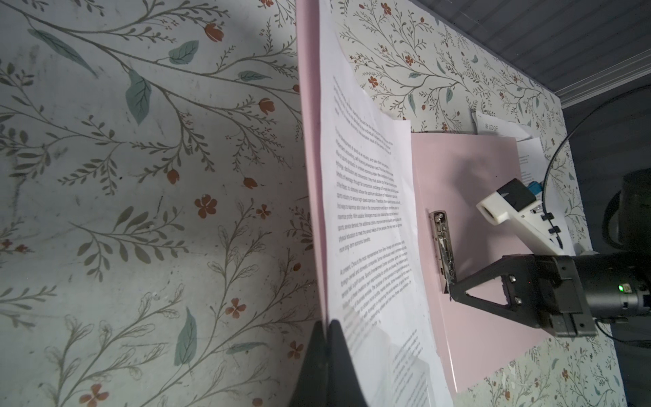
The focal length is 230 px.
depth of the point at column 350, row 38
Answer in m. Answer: 0.288 m
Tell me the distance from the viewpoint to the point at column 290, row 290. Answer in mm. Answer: 202 mm
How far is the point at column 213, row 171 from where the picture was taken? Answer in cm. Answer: 18.9 cm
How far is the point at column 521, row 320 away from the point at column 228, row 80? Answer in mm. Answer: 365 mm
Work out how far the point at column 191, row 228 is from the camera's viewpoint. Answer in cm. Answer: 17.5 cm
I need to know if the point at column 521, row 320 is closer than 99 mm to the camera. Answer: Nope
